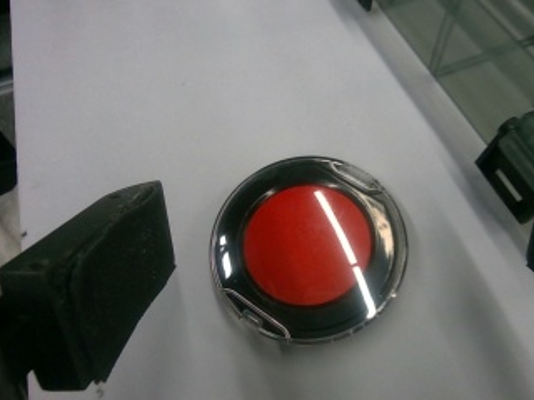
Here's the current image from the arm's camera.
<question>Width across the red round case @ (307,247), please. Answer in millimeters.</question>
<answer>61 mm</answer>
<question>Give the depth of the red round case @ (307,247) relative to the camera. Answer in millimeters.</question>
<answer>116 mm</answer>
